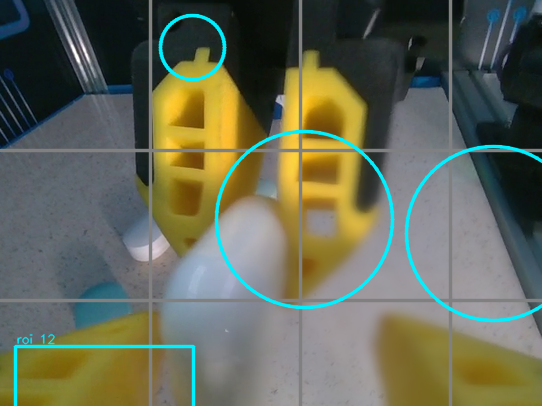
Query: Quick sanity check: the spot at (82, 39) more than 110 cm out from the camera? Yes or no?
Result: No
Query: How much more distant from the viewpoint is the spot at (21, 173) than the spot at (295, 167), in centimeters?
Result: 41.9 cm
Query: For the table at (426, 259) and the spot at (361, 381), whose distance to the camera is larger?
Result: The table at (426, 259)
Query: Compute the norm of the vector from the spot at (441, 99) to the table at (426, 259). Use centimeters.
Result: 34.4 cm
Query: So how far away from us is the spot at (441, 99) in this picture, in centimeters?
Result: 54.6 cm
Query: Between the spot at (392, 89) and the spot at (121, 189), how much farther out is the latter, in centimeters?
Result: 36.4 cm
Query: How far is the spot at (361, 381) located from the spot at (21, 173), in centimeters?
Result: 53.2 cm
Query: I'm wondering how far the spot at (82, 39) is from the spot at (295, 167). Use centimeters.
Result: 82.6 cm
